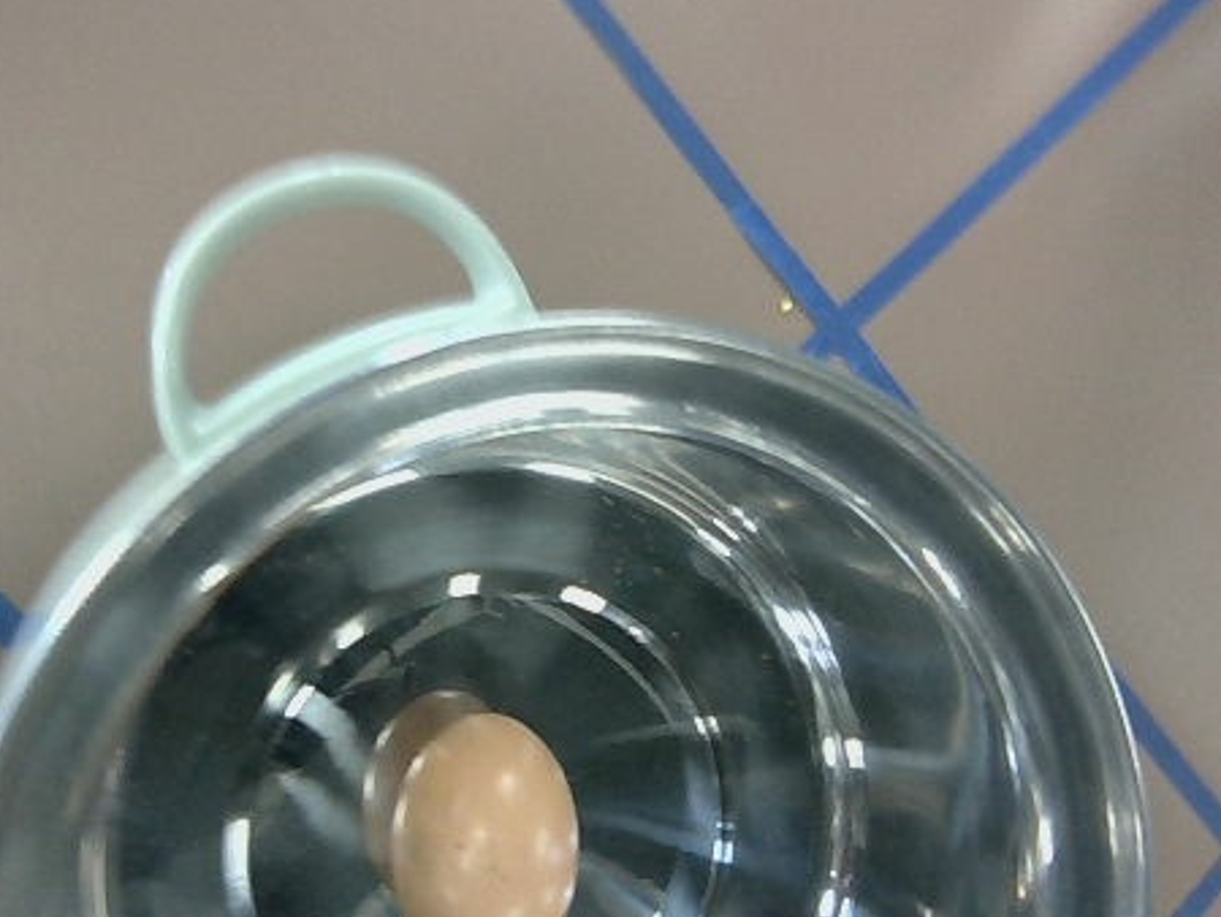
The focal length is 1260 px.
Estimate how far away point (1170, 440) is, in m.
0.43
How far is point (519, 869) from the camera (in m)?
0.27
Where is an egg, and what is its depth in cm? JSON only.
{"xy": [468, 801], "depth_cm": 27.0}
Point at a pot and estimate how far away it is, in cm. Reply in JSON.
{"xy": [812, 676], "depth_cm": 31.6}
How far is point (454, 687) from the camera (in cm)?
31.3
